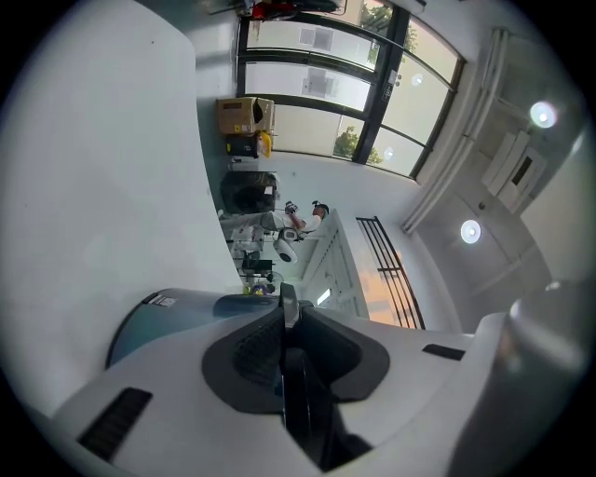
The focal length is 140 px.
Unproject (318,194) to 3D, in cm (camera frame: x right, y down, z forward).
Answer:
(53.0, -98.1, 304.1)

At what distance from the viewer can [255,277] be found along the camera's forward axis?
4.295 metres

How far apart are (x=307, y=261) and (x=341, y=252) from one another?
199.0 cm

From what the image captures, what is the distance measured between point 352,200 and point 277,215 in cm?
223.6

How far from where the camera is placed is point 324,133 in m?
2.314

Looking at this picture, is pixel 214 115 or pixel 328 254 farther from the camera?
pixel 328 254

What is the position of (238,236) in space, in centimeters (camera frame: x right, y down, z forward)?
(-109.7, -3.8, 268.1)

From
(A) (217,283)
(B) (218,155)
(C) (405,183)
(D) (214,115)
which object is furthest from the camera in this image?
(C) (405,183)

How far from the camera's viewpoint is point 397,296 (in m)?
2.270

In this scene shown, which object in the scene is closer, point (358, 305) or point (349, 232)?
point (358, 305)

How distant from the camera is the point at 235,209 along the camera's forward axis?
85.80 inches

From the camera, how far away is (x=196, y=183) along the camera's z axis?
0.257 m

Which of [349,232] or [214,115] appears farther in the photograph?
[349,232]

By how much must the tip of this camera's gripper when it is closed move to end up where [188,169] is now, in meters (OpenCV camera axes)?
(-0.215, -0.189, 0.111)

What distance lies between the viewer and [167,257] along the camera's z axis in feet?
0.599

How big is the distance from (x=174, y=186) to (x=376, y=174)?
346.3cm

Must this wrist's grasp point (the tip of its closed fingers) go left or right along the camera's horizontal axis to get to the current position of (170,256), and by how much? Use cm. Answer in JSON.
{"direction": "left", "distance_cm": 21.6}

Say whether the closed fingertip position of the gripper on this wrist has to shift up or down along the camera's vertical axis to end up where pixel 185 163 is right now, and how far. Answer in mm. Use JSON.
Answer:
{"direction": "up", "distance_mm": 195}

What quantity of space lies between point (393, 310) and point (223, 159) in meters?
3.856

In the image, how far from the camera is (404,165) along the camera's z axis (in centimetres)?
270.6

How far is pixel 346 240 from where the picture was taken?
108.71 inches

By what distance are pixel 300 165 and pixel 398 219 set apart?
3299mm

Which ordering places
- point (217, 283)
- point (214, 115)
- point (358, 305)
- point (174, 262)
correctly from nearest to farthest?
point (174, 262), point (217, 283), point (214, 115), point (358, 305)

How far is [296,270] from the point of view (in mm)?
5717

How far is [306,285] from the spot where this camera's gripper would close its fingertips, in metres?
6.704

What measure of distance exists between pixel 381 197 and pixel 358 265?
1973 mm

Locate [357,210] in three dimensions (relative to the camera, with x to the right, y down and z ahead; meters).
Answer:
(1.618, -0.723, 3.411)
